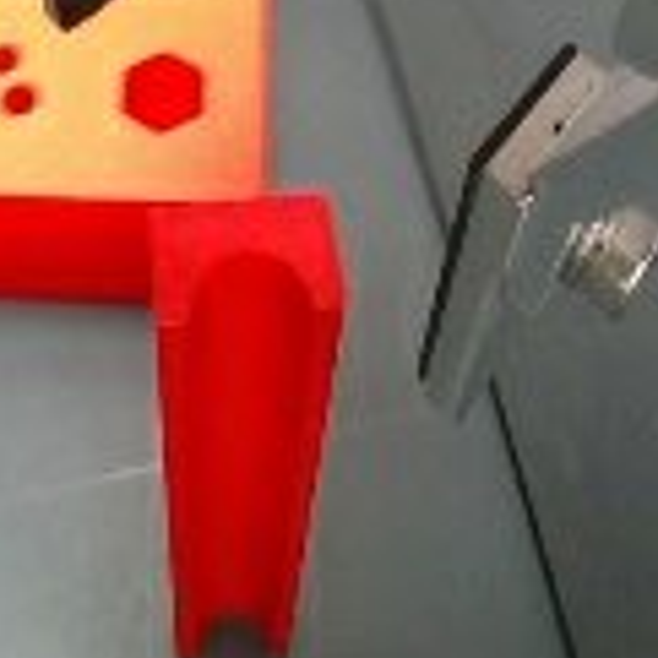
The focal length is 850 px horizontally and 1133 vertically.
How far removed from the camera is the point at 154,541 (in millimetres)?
303

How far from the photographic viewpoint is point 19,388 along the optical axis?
323mm

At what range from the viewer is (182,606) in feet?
0.828

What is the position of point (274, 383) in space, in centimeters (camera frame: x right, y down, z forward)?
(-1.3, 1.0, 20.3)

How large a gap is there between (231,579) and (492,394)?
0.127 meters

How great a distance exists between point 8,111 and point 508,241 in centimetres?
26.6

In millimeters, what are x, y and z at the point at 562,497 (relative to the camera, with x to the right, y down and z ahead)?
(81, 44, 311)

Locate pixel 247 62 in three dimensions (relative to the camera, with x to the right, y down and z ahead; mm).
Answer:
(-34, -82, 344)

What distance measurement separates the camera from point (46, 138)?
1.031 feet

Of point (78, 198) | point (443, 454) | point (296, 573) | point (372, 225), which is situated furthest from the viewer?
point (372, 225)

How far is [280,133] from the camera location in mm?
398

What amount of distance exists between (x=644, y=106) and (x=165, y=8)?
11.26 inches

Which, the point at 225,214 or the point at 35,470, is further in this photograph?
the point at 35,470

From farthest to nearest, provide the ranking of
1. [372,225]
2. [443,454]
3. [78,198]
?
1. [372,225]
2. [443,454]
3. [78,198]

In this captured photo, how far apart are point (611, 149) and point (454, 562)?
0.733ft

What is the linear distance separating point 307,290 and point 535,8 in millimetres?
236

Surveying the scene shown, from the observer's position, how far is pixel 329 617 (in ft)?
0.981

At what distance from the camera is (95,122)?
0.320 meters

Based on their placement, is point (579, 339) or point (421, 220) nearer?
point (579, 339)

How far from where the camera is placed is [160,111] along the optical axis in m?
0.333

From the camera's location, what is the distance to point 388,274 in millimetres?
368

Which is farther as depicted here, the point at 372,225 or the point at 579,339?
the point at 372,225

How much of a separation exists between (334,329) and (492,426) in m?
0.180
